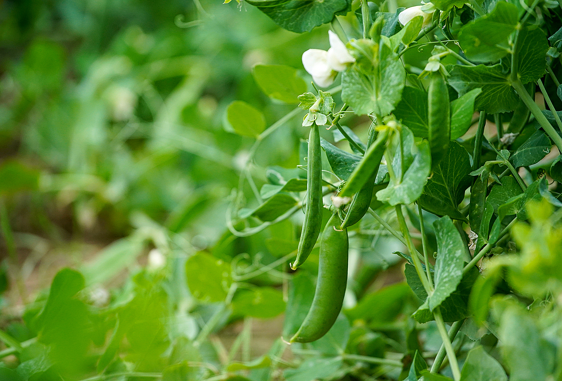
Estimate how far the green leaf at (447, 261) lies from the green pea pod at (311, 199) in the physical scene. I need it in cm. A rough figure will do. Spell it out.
eight centimetres
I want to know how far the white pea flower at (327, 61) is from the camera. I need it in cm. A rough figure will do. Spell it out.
thirty centimetres
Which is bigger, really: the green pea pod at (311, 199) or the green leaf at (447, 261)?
the green pea pod
